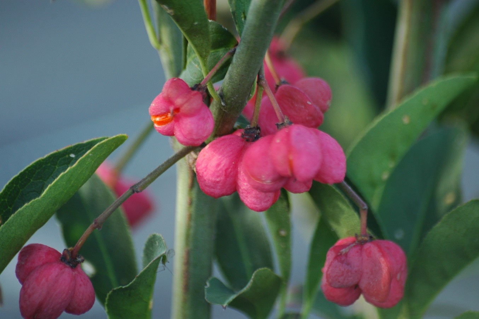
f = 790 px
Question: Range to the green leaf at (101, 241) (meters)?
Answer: I'd say 0.154m.

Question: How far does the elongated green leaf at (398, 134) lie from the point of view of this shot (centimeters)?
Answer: It's 15.5cm away.

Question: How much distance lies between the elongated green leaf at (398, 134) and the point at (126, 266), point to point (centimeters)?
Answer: It's about 5.9cm.

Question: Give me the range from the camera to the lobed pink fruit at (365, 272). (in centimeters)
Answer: It's 13.0cm away.

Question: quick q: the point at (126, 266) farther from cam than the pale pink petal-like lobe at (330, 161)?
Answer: Yep

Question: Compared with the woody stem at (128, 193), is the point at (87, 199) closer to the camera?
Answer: Nope

